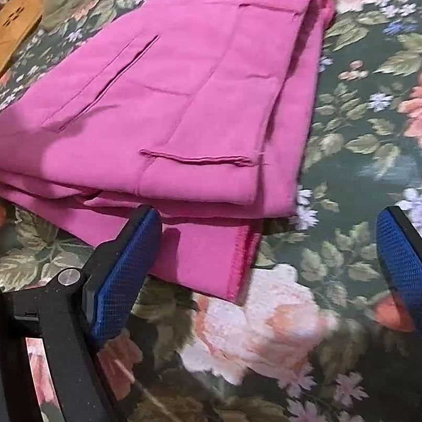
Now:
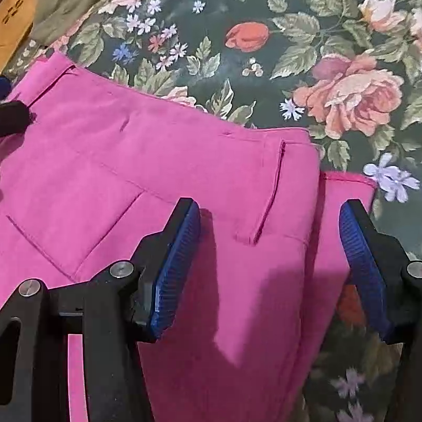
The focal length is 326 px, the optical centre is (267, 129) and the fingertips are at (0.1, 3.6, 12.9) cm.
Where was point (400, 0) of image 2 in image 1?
out of view
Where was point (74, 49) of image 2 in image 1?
[92, 17]
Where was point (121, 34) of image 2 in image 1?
[130, 5]
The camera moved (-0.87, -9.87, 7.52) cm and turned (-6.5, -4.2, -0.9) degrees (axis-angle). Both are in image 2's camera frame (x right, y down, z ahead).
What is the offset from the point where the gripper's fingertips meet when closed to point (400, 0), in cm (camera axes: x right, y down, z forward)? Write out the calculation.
In image 1: out of view, so can't triangulate
Estimated depth ≈ 20.6 cm
Right of the camera ≈ 9.5 cm
Down from the camera ≈ -9.2 cm
Offset = (right, down, depth) - fingertips = (9.5, -9.2, 20.6) - (0.1, 3.6, 12.9) = (9.4, -12.8, 7.7) cm
Between the fingers? no
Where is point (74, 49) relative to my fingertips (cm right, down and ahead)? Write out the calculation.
In image 1: (92, 17)
Lens distortion: too large to triangulate
Estimated depth ≈ 23.8 cm
Right of the camera ≈ -16.5 cm
Down from the camera ≈ -6.8 cm
Offset = (right, down, depth) - fingertips = (-16.5, -6.8, 23.8) - (0.1, 3.6, 12.9) = (-16.6, -10.4, 10.9) cm
Between the fingers? no
